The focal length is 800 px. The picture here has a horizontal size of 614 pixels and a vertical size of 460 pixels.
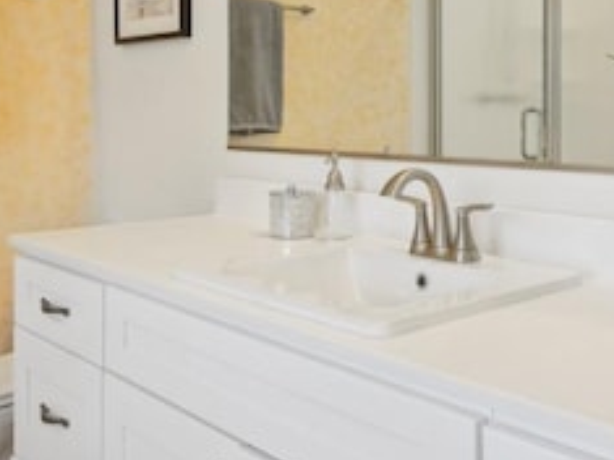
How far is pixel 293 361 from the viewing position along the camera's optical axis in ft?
3.46

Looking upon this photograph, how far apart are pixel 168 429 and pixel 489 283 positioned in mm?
536

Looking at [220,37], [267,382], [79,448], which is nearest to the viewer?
[267,382]

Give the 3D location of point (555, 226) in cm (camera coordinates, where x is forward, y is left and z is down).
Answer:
(127, -40, -1)

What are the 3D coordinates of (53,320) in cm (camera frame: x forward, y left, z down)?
(166, 47, 16)

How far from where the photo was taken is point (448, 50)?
149 centimetres

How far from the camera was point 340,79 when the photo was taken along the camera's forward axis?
1.74 m

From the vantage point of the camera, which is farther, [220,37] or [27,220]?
[27,220]

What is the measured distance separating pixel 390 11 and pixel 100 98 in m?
1.33

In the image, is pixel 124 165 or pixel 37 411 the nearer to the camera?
pixel 37 411

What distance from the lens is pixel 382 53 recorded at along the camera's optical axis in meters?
1.63

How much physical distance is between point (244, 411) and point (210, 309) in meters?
0.15

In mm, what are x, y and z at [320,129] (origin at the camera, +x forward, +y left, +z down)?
(1819, -34, -231)

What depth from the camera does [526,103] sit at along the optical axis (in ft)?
4.44

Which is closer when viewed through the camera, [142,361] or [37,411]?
[142,361]

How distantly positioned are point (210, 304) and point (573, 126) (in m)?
0.64

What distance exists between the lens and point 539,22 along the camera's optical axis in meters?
1.33

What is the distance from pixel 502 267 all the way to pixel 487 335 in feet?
1.09

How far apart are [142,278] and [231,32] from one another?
86 centimetres

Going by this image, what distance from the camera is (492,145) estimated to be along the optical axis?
1.42 metres

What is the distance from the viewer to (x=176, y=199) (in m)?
2.31

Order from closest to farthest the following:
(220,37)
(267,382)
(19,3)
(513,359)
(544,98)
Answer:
(513,359) < (267,382) < (544,98) < (220,37) < (19,3)

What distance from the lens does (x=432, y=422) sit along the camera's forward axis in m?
0.86
